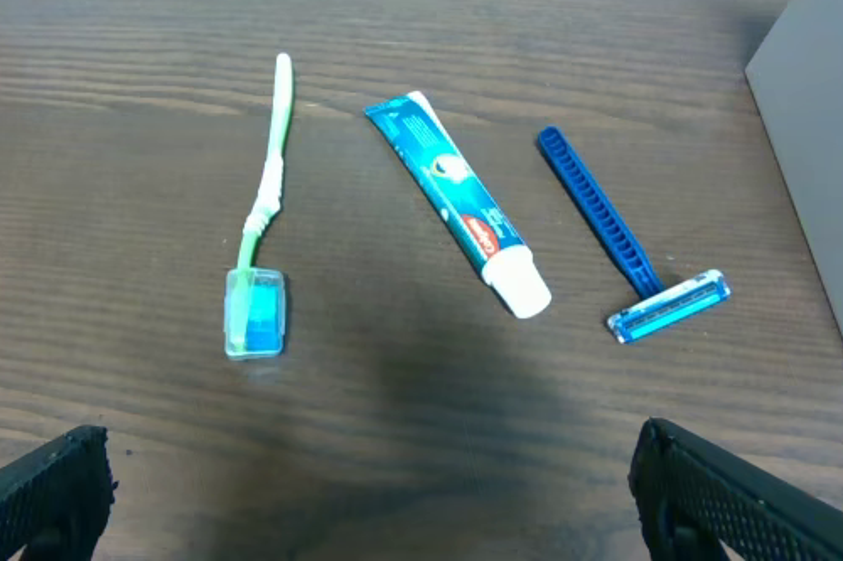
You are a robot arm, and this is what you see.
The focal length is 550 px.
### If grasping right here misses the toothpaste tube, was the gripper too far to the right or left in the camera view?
left

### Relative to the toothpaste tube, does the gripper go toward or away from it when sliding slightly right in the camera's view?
toward

